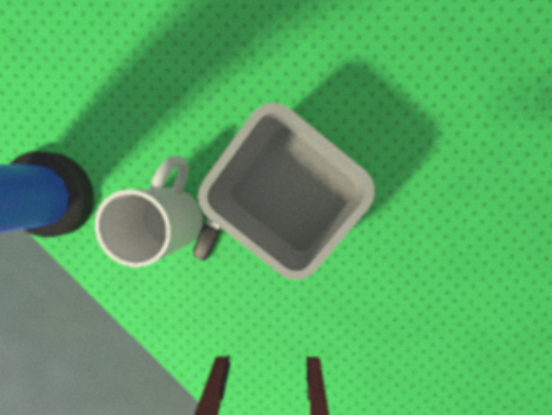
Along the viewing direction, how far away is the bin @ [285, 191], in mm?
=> roughly 341 mm
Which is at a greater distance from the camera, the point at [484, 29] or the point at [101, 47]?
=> the point at [101, 47]
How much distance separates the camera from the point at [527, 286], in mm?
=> roughly 318 mm
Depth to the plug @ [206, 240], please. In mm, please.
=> roughly 349 mm
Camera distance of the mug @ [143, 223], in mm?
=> roughly 360 mm
